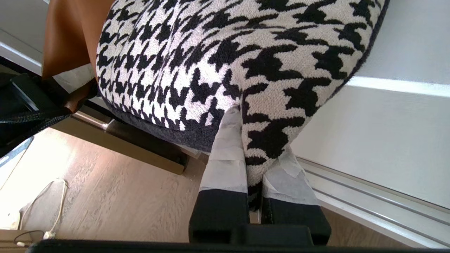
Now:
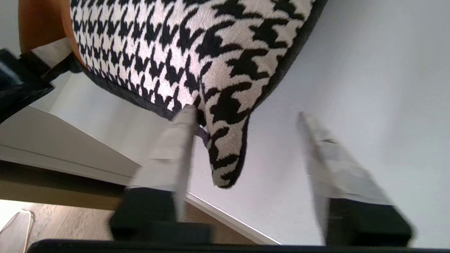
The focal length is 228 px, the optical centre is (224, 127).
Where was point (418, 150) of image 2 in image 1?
out of view
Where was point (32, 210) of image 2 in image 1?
[66, 179]
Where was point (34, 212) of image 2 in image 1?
[68, 180]
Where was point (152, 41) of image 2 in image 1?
moved
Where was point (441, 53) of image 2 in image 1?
out of view
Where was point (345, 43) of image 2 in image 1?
out of view
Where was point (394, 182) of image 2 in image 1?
out of view
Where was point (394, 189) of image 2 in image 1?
out of view
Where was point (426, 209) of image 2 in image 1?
out of view
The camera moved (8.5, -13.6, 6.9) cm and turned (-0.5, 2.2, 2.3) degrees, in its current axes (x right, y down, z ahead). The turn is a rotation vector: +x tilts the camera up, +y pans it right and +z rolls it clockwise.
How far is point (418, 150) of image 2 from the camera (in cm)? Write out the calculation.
Same point in image 1: out of view, so can't triangulate
Estimated depth: about 13.3 cm
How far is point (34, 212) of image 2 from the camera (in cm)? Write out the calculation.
Same point in image 1: (68, 180)
Lens distortion: small
With the camera's turn undone = (68, 180) rotated by (0.5, -2.2, -2.3) degrees = (57, 186)
Disparity in y = 186 - 212 = -26 px
Pixels from centre = 186 - 127 = 59 px
Depth = (focal length * move down - pixels from centre * move ahead) / disparity = (228 * (-13.6) - 59 * 6.9) / (-26) = (-3100.8 - 407.1) / (-26) = -3507.9 / (-26) = 134.9 cm
